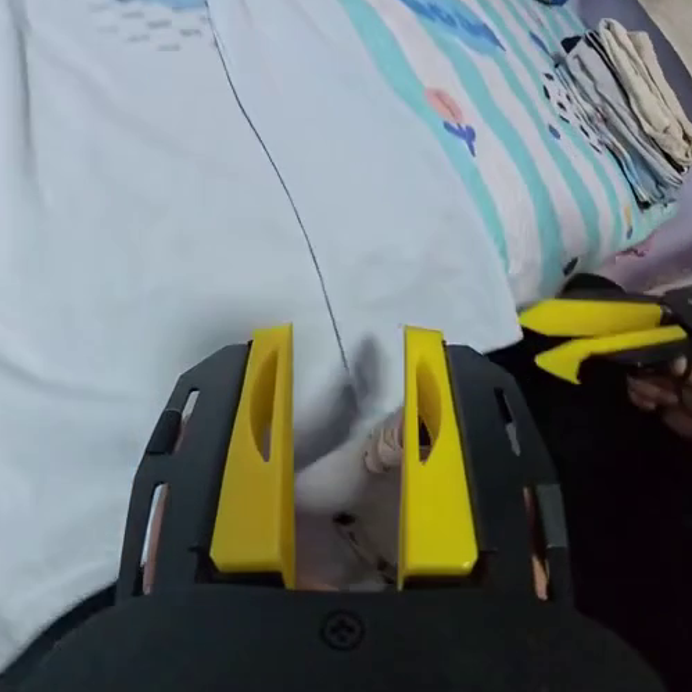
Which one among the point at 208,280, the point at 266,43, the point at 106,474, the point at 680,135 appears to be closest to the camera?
the point at 106,474

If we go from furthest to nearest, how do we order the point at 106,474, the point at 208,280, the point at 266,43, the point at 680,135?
the point at 680,135 > the point at 266,43 > the point at 208,280 > the point at 106,474

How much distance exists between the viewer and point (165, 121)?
0.658ft

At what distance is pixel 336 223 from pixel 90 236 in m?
0.144

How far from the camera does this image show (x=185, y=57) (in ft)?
0.705

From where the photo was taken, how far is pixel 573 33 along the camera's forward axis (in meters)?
0.779

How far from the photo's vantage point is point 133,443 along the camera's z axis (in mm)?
172

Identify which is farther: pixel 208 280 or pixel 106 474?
pixel 208 280

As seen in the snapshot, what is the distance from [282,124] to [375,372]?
0.179m

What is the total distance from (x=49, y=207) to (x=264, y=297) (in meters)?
0.127

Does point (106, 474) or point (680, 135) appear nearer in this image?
point (106, 474)

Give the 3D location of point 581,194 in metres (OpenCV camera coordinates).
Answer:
(0.331, -0.211, 0.462)

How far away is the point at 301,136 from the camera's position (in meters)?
0.246

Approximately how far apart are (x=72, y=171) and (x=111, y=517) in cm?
18.1

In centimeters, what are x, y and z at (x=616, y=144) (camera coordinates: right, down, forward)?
(53.6, -39.5, 59.6)

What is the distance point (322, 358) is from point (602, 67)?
0.824 m

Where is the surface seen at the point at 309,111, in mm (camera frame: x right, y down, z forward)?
(-28, -171, 255)

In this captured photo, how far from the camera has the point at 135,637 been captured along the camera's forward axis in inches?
1.75

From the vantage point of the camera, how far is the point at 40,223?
0.155 m

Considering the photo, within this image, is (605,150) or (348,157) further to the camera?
(605,150)

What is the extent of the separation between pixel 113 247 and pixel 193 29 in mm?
194

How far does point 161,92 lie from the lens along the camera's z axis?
202mm

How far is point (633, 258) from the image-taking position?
0.996 metres
